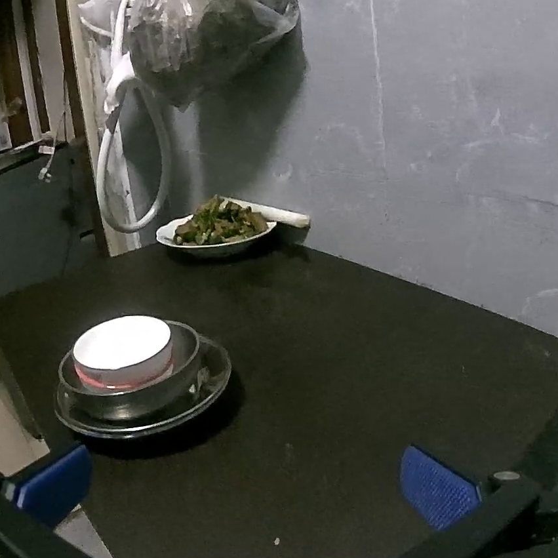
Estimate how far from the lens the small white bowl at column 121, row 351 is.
It's about 39.9 centimetres away.
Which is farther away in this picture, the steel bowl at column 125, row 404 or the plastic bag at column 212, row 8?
The plastic bag is the farther one.
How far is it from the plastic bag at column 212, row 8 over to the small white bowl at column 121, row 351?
Estimated: 46.9 centimetres.
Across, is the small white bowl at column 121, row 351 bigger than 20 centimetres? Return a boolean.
false
